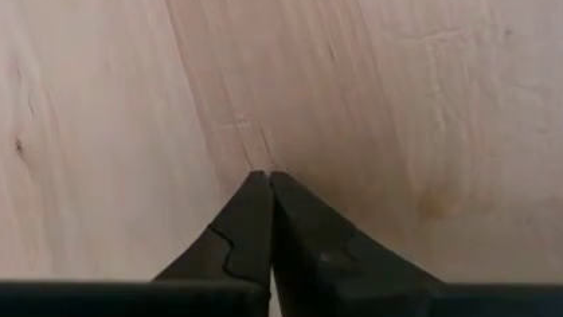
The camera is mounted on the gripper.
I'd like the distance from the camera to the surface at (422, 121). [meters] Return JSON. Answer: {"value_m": 0.100}
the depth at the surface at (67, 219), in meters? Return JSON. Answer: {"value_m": 0.128}
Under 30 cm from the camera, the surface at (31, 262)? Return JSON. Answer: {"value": true}
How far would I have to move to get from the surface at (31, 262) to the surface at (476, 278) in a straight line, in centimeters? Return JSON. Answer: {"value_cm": 12.7}
